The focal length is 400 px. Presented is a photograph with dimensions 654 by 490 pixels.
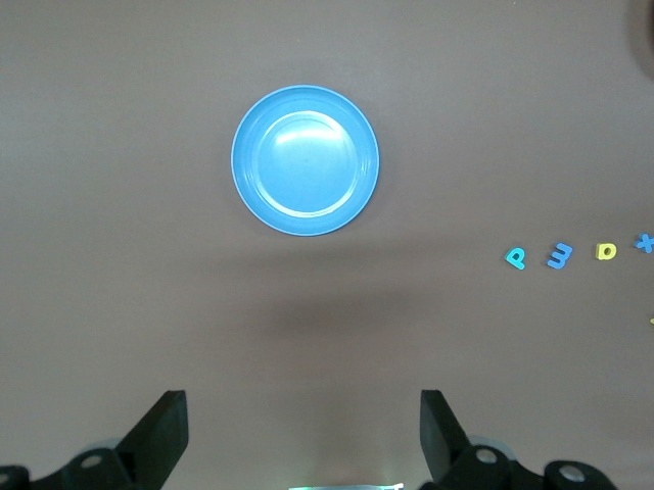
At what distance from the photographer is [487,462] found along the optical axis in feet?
0.331

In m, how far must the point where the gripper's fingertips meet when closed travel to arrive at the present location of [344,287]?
0.423

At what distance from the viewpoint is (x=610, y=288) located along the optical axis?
583mm

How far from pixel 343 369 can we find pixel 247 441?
0.204 meters

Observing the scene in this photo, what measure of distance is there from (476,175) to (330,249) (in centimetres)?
23.0

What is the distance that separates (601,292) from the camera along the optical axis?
584mm

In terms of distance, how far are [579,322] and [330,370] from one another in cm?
38.6

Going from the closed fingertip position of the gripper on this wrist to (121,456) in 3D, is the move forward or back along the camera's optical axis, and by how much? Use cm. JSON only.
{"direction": "back", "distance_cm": 5.3}

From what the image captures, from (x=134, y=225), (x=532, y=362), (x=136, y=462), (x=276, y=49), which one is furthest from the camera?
(x=532, y=362)

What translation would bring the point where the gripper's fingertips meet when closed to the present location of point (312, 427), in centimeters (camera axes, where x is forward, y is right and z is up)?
(47.2, -1.9, -22.5)

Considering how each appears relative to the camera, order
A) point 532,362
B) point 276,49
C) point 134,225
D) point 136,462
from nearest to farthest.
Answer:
1. point 136,462
2. point 276,49
3. point 134,225
4. point 532,362

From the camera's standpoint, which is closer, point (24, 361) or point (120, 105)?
point (120, 105)

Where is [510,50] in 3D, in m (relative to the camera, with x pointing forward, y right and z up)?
(0.515, 0.236, 0.261)

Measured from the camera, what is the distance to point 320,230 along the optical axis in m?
0.549

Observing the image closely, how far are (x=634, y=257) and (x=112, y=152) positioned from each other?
761mm

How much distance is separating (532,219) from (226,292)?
18.00 inches

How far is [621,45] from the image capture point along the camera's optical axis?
0.512 metres

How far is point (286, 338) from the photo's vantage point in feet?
1.979

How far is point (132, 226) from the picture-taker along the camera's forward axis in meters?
0.569

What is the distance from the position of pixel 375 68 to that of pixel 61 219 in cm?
49.2

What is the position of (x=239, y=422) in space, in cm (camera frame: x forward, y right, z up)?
(63.5, -14.6, -27.9)

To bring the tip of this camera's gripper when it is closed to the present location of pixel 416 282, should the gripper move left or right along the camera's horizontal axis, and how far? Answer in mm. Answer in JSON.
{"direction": "right", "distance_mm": 137}

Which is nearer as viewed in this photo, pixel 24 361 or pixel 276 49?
pixel 276 49

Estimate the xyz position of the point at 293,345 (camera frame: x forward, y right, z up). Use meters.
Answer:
(0.606, -0.056, -0.147)

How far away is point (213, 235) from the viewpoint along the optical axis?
22.48 inches

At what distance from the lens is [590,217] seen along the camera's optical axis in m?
0.562
